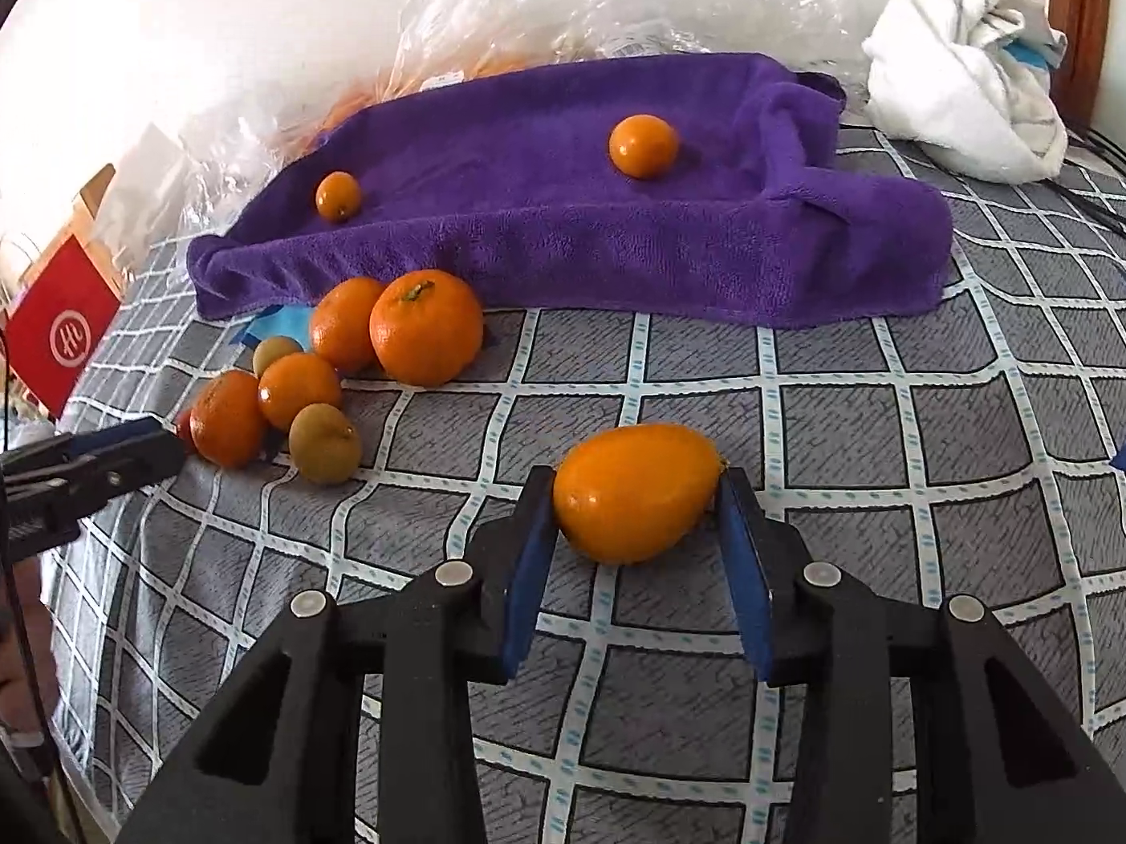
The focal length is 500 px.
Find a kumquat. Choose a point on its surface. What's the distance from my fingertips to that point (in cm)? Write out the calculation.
Where the fingertips would meet: at (641, 491), depth ≈ 12.9 cm
Kumquat: at (634, 493), depth ≈ 10.3 cm
Ahead = object depth − fingertip depth = 10.3 − 12.9 = -2.6 cm
Right of the fingertips ≈ -0.2 cm
Down from the fingertips ≈ -0.7 cm
Total distance = √(ahead² + right² + down²) = √((-2.6)² + (-0.2)² + (-0.7)²) = 2.7 cm
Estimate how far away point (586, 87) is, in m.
0.308
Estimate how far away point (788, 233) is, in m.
0.151
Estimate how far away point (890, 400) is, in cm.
13.7
